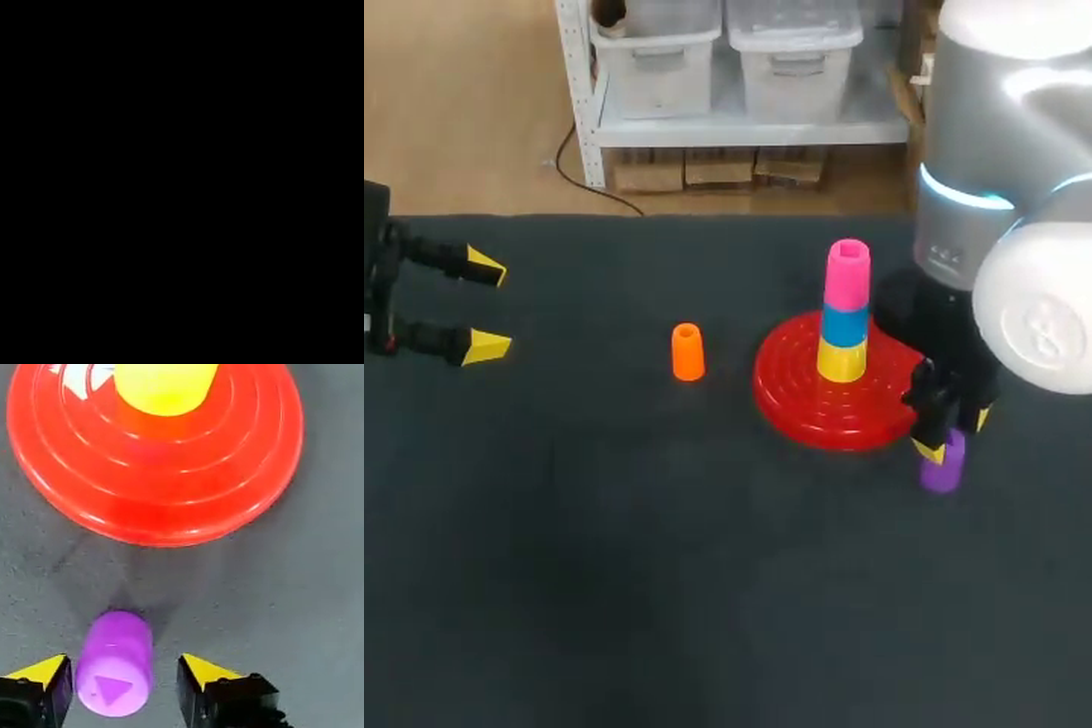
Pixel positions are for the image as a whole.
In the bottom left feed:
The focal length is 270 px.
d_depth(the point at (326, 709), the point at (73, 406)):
5 cm
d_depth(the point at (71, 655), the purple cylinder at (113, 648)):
4 cm
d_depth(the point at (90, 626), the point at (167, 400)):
3 cm
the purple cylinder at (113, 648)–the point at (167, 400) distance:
11 cm
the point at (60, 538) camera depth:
13 cm
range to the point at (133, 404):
12 cm
